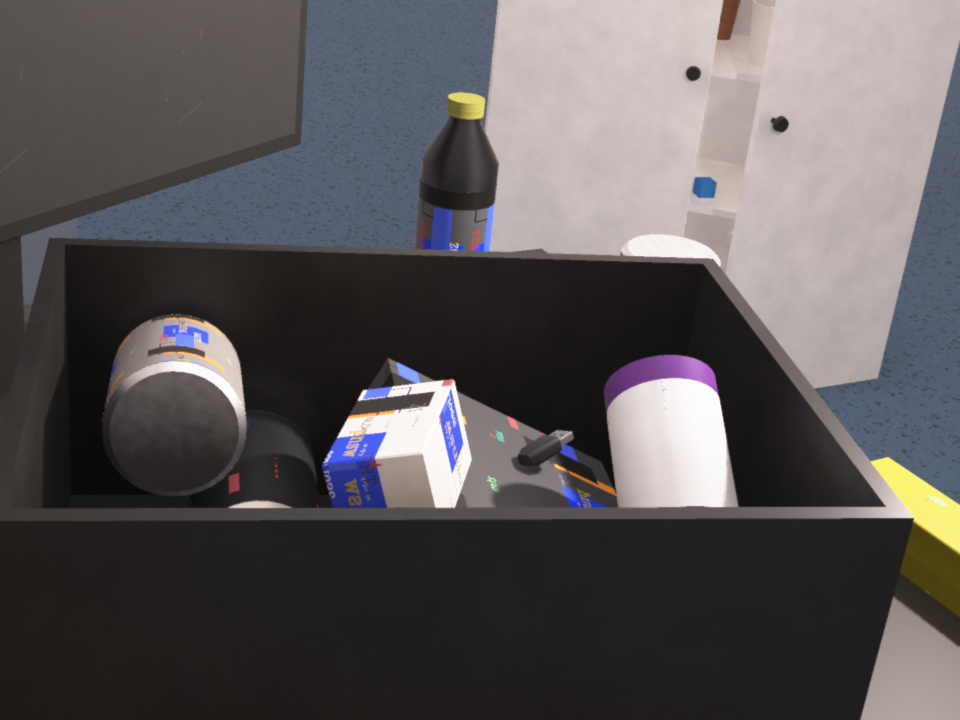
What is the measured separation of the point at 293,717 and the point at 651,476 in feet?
0.709

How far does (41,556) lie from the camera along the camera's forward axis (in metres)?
0.598

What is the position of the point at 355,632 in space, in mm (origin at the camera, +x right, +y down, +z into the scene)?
(-54, 118, 640)

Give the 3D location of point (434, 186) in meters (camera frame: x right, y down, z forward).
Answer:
(-0.037, -0.140, 1.196)

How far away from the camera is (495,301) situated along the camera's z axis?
903 mm

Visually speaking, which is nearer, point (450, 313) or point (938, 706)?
point (938, 706)

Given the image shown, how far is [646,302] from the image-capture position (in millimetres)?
921

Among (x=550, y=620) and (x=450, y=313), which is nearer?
(x=550, y=620)

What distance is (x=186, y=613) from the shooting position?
62.1 centimetres

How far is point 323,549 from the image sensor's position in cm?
61.8

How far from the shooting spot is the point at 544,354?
92.5 cm

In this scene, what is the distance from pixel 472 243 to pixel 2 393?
1.307 ft

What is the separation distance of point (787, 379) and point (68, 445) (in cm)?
42.6

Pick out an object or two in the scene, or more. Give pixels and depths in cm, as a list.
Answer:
- can (175, 406): 76.5 cm
- plug (544, 448): 81.8 cm

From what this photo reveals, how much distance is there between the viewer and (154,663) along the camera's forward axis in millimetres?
630

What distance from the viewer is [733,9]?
2924 mm

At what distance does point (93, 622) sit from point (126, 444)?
165 millimetres

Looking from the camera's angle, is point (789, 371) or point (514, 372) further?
point (514, 372)
